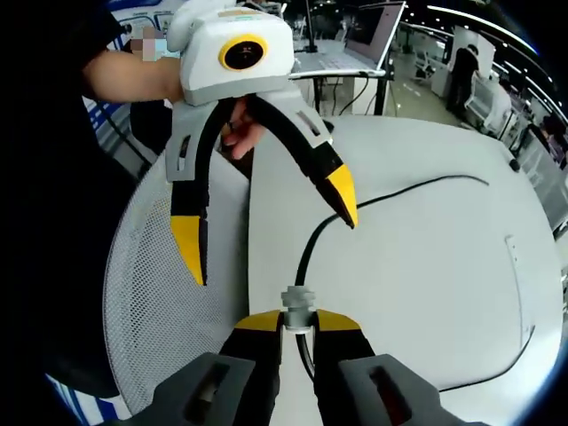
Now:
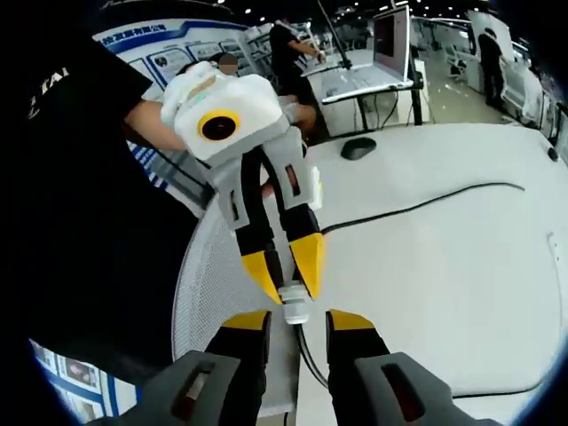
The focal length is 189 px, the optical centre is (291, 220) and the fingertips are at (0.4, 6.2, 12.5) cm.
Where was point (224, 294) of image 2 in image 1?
[159, 289]
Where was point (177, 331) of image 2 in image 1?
[108, 329]
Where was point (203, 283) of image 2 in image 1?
[134, 279]
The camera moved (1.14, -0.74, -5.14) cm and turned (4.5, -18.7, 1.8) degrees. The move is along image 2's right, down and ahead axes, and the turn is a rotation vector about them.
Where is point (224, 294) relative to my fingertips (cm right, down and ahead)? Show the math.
In image 1: (159, 289)
Lens distortion: too large to triangulate
Estimated depth ≈ 25.7 cm
Right of the camera ≈ -10.3 cm
Down from the camera ≈ 11.2 cm
Offset = (right, down, depth) − fingertips = (-10.3, 11.2, 25.7) − (0.4, 6.2, 12.5) = (-10.7, 5.0, 13.2) cm
If I closed now, would that point be between the fingertips? no
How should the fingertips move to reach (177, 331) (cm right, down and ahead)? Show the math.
In image 1: (108, 329)
Lens distortion: too large to triangulate
Estimated depth ≈ 16.9 cm
Right of the camera ≈ -14.1 cm
Down from the camera ≈ 13.6 cm
Offset = (right, down, depth) − fingertips = (-14.1, 13.6, 16.9) − (0.4, 6.2, 12.5) = (-14.5, 7.4, 4.4) cm
If I closed now, would that point be between the fingertips? no
